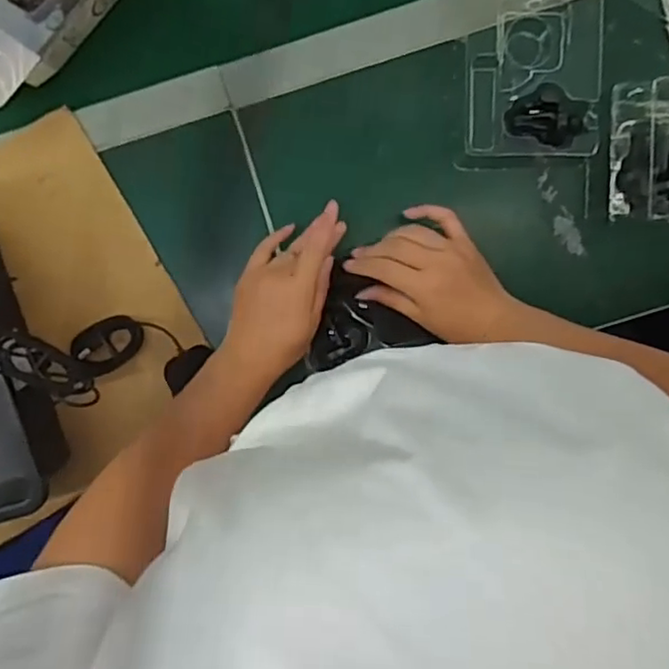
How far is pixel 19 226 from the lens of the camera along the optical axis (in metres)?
0.594

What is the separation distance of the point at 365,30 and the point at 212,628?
523 mm

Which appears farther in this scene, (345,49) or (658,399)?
(345,49)

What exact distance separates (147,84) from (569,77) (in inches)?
15.44

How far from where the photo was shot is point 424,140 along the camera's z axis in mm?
577

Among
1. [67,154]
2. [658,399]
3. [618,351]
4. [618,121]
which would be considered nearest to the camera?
[658,399]

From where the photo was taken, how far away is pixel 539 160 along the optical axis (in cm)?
58.5

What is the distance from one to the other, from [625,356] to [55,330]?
501mm

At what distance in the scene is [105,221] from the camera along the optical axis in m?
0.601

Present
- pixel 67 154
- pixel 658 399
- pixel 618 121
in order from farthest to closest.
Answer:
1. pixel 67 154
2. pixel 618 121
3. pixel 658 399

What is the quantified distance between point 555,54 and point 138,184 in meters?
0.400

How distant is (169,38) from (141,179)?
0.143 metres

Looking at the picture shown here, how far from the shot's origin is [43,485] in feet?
1.764

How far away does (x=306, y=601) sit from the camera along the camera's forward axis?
0.681 ft

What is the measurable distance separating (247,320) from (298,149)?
0.571 feet

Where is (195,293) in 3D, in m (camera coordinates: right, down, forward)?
(-0.133, -0.040, 0.600)

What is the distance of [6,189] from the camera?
588mm

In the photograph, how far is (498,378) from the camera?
0.306 metres

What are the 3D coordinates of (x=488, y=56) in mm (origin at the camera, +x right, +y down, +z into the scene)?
(134, -244, 544)

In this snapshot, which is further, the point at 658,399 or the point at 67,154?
the point at 67,154

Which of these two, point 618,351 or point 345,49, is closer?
point 618,351

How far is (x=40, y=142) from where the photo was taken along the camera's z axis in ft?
1.917

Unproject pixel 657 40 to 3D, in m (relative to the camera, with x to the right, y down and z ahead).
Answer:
(0.290, -0.265, 0.555)
